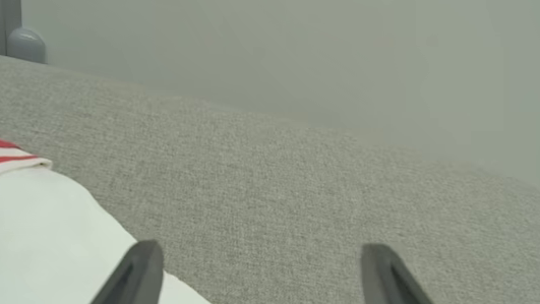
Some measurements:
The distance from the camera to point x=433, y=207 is 0.299 m.
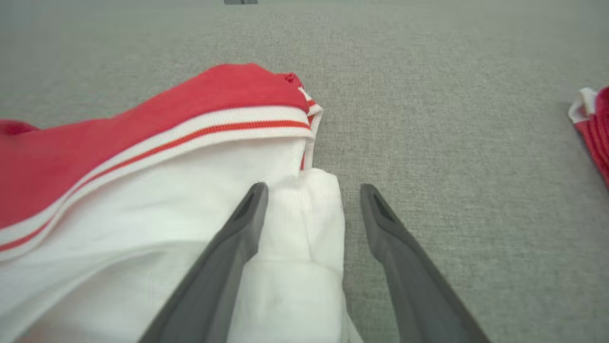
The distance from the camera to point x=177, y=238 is 0.095 m.
